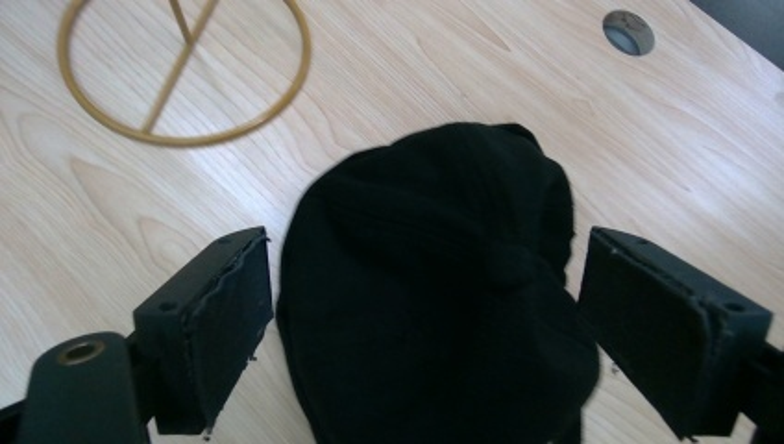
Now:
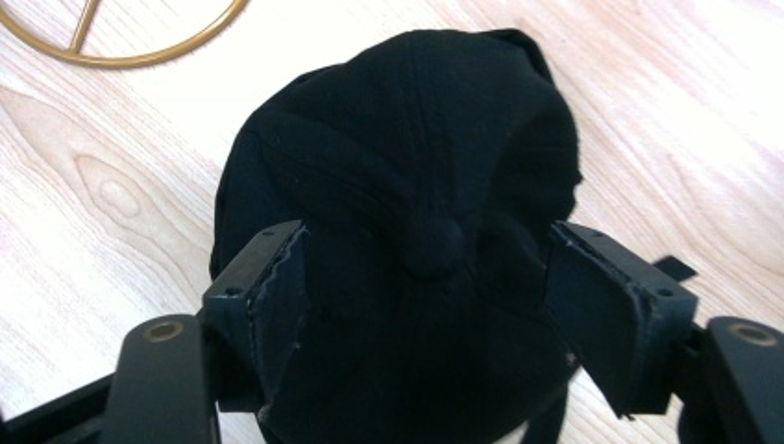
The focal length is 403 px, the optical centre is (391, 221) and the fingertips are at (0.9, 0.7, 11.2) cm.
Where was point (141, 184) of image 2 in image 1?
[197, 243]
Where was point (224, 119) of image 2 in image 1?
[273, 190]
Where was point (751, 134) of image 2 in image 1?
[688, 204]
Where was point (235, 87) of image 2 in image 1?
[283, 164]
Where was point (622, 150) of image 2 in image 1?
[595, 216]
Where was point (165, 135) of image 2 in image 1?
[221, 202]
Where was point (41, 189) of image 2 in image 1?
[104, 248]
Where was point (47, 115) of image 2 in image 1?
[116, 184]
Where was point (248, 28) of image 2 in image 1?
[294, 118]
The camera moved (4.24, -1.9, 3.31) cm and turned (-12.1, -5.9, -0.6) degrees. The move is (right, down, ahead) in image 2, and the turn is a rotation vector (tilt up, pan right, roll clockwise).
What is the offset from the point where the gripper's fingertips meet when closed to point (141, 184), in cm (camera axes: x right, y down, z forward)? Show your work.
Same point in image 1: (197, 243)
Lens distortion: small
Without the rotation = (197, 243) rotated by (12.1, 5.9, 0.6) degrees = (244, 156)
Disparity in x = 244 - 141 = 103 px
Pixels from centre = 244 - 391 = -147 px
Depth = (focal length * move right - pixels from centre * move ahead) / disparity = (403 * 4.24 - (-147) * 3.31) / 103 = (1708.72 - (-486.57)) / 103 = 2195.29 / 103 = 21.3 cm
Right of the camera = (x - centre x) * depth / focal length = (141 - 391) * 21.3 / 403 = -13.2 cm
Down from the camera = (y - centre y) * depth / focal length = (184 - 221) * 21.3 / 403 = -2.0 cm
Offset = (right, down, depth) - fingertips = (-13.2, -2.0, 21.3) - (0.9, 0.7, 11.2) = (-14.1, -2.7, 10.1) cm
Would closing now pinch that exact spot? no
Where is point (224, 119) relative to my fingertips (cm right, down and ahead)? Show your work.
Same point in image 1: (273, 190)
Lens distortion: small
Without the rotation = (273, 190) rotated by (12.1, 5.9, 0.6) degrees = (314, 102)
Disparity in x = 314 - 224 = 90 px
Pixels from centre = 314 - 391 = -77 px
Depth = (focal length * move right - pixels from centre * move ahead) / disparity = (403 * 4.24 - (-77) * 3.31) / 90 = (1708.72 - (-254.87)) / 90 = 1963.59 / 90 = 21.8 cm
Right of the camera = (x - centre x) * depth / focal length = (224 - 391) * 21.8 / 403 = -9.0 cm
Down from the camera = (y - centre y) * depth / focal length = (119 - 221) * 21.8 / 403 = -5.5 cm
Offset = (right, down, depth) - fingertips = (-9.0, -5.5, 21.8) - (0.9, 0.7, 11.2) = (-9.9, -6.2, 10.6) cm
Would closing now pinch that exact spot? no
